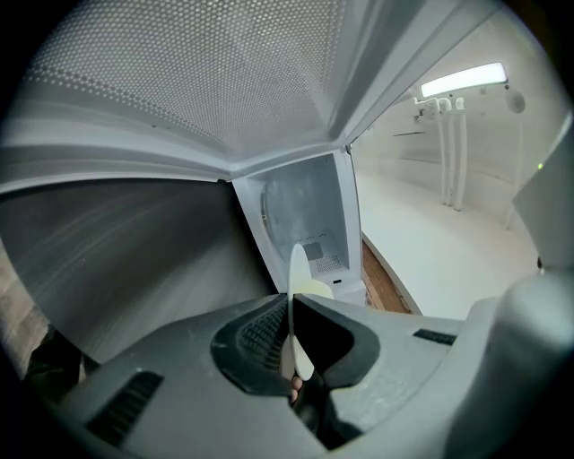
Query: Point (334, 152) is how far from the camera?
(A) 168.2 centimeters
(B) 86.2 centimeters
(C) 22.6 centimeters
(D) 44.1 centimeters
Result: (C)
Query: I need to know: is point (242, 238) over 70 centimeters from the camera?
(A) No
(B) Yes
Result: (A)
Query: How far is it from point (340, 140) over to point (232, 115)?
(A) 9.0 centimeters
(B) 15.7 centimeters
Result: (B)
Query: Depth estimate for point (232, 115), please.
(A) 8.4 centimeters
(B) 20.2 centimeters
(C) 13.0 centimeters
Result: (A)
